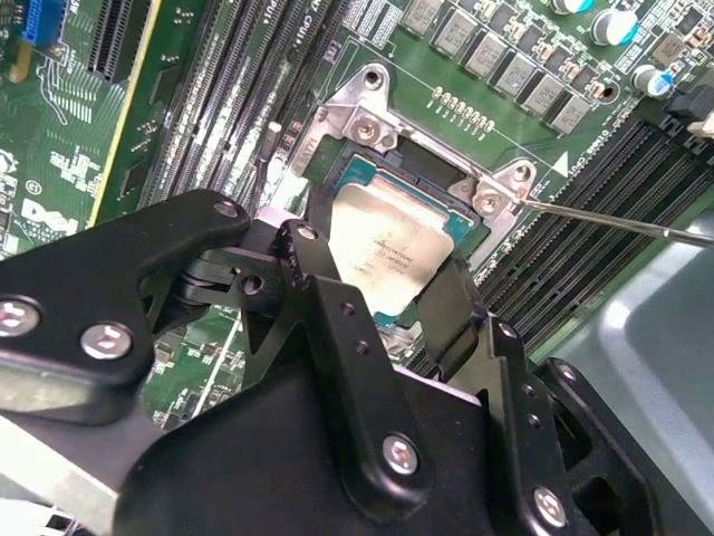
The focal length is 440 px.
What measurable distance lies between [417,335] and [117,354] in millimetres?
133

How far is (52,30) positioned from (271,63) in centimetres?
6.1

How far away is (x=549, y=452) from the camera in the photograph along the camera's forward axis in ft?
0.26

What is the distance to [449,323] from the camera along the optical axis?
0.436ft

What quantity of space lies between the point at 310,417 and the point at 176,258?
4.0 centimetres

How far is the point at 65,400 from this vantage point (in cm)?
5.5

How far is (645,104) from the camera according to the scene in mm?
130

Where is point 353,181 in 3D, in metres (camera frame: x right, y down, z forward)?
(-0.001, -0.026, 0.139)

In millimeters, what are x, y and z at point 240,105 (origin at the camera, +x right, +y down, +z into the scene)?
(-35, -48, 133)

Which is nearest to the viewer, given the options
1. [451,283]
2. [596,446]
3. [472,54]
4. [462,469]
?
[462,469]

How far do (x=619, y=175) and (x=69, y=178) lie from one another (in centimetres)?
18.2

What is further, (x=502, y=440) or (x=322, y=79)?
(x=322, y=79)

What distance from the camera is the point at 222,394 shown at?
202 millimetres

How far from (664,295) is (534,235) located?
52 millimetres

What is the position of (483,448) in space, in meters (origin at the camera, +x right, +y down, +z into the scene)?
(0.024, 0.034, 0.081)

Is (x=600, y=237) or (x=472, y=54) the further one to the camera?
(x=600, y=237)

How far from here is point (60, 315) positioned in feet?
0.20

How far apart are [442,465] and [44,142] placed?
6.02 inches

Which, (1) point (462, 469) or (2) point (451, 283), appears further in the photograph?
(2) point (451, 283)

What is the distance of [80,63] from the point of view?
0.13 m

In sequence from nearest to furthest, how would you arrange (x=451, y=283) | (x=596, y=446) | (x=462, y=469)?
(x=462, y=469)
(x=596, y=446)
(x=451, y=283)

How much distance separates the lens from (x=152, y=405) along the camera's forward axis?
208 mm

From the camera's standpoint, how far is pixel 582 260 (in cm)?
15.8
